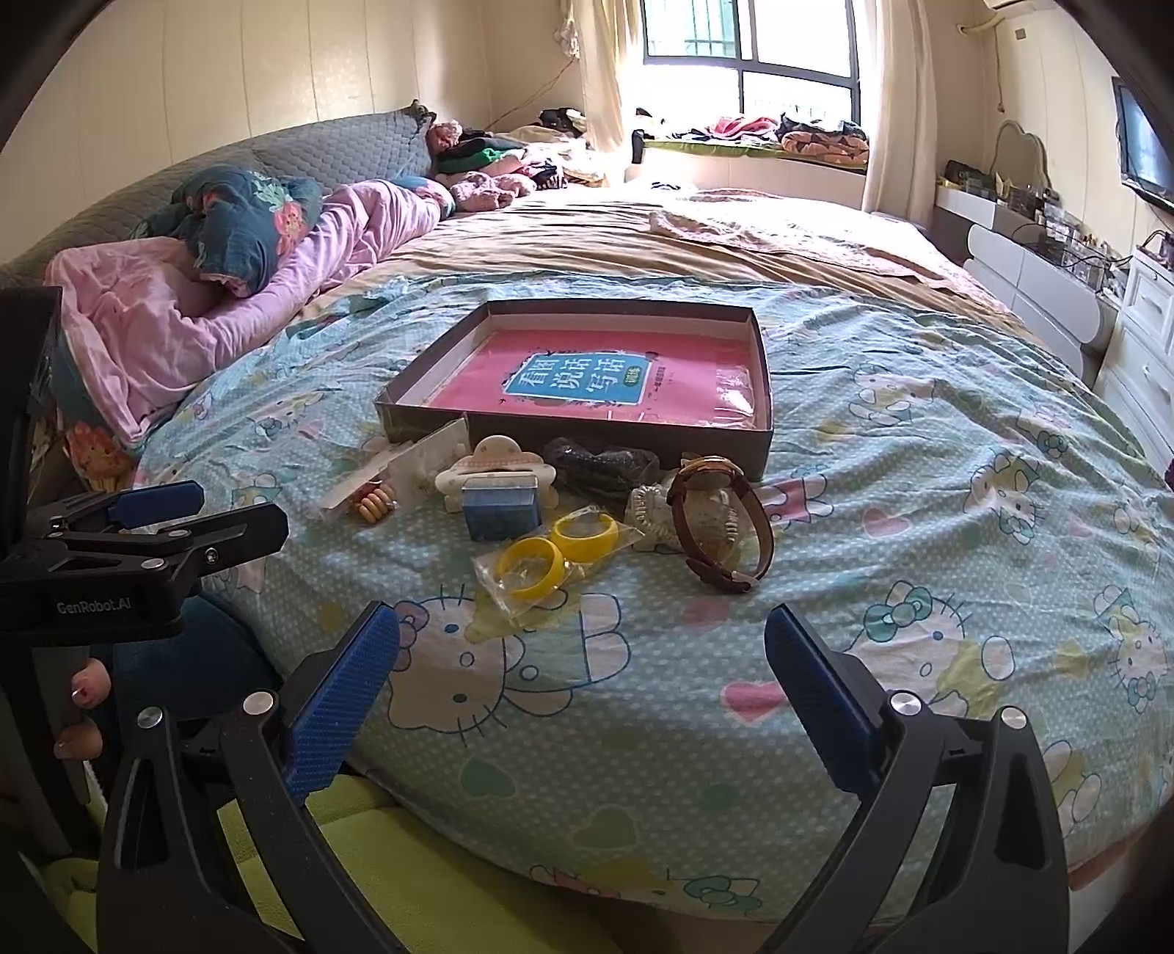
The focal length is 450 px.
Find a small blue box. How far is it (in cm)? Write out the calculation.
Location: (499, 505)
Edge pixels: (463, 510), (538, 502)
Size in the image = sqrt((538 - 463)^2 + (510 - 502)^2) = 75 px
Real size: about 4.4 cm
Depth = focal length * real size / size in the image = 450 * 4.4 / 75 = 26.4 cm
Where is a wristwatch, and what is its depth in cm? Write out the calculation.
Location: (698, 561)
Edge pixels: (699, 458), (745, 592)
Size in the image = sqrt((745 - 699)^2 + (592 - 458)^2) = 142 px
Real size: about 7.5 cm
Depth = focal length * real size / size in the image = 450 * 7.5 / 142 = 23.8 cm
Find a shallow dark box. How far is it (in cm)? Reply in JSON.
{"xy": [405, 415], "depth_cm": 33.4}
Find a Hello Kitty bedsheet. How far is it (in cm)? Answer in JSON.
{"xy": [915, 505], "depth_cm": 24.9}
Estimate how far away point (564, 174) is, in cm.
203.1
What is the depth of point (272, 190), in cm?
56.4
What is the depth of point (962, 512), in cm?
23.5
